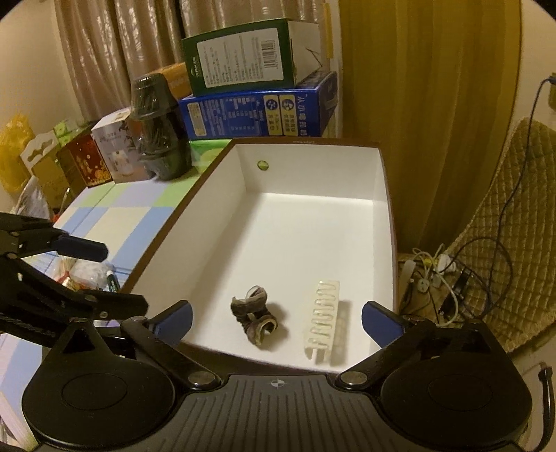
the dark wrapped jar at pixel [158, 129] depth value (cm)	48.7
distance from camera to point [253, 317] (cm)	27.2
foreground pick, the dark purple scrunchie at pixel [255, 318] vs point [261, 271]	dark purple scrunchie at pixel [255, 318]
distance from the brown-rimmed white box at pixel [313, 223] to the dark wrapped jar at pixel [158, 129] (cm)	38.7
